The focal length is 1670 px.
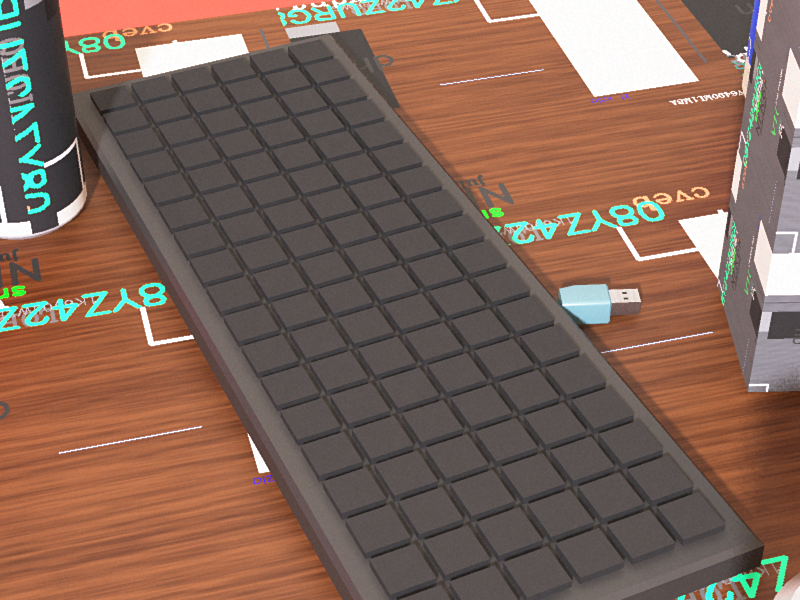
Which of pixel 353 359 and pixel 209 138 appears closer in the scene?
pixel 353 359

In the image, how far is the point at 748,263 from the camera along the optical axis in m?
0.609

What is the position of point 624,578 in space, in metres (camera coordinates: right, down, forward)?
(0.071, 0.088, 0.527)

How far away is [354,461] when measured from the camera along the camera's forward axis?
1.847ft

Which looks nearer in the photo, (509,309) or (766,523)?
(766,523)

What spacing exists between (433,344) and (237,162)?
142 mm

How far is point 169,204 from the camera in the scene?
0.677 meters

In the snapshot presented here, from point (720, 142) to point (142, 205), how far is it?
0.844 ft

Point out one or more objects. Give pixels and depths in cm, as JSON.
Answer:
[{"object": "plug", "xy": [598, 303], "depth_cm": 63.8}]

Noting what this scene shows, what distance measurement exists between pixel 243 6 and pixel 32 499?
1.989 meters

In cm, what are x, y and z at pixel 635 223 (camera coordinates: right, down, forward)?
(9.8, -3.2, 69.5)

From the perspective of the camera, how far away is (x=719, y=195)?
0.711 meters

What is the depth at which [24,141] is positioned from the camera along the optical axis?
0.654 m

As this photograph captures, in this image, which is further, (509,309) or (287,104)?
(287,104)

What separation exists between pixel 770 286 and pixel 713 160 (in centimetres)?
16.0

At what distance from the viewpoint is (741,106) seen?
765 millimetres

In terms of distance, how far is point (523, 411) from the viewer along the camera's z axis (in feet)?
1.915

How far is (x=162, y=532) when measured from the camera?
56.1cm
